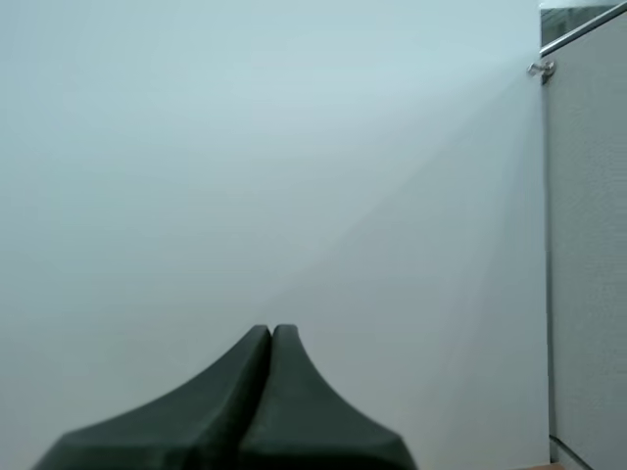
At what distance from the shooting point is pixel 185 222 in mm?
495

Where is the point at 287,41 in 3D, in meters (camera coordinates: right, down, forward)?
(-0.033, -0.233, 0.445)

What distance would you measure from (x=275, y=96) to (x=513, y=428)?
1.980ft

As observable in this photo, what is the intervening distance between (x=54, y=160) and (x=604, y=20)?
25.91 inches

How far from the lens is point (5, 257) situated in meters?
0.496

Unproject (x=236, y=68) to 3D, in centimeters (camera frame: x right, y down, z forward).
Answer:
(-9.4, -20.2, 44.7)

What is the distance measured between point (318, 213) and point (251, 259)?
111mm

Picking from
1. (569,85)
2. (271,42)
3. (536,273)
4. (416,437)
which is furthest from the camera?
(416,437)

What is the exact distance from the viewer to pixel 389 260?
0.523 meters

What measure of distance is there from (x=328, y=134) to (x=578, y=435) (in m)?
0.543

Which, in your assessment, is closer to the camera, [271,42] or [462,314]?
[271,42]

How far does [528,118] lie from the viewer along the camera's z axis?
50.1cm

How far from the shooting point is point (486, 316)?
546 millimetres

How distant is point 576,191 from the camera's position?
0.484 meters

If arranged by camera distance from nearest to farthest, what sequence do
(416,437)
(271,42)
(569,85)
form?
1. (271,42)
2. (569,85)
3. (416,437)

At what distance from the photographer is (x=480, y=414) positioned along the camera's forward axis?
579 millimetres

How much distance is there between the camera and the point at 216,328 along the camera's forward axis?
53.6cm

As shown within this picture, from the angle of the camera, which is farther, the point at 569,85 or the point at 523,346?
the point at 523,346

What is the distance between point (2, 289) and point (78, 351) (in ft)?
0.425

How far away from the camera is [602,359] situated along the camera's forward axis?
0.476m

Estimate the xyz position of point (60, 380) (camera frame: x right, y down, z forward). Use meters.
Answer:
(-0.371, 0.206, 0.545)

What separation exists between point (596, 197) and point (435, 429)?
39.9 centimetres

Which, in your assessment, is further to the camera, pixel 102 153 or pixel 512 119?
pixel 512 119
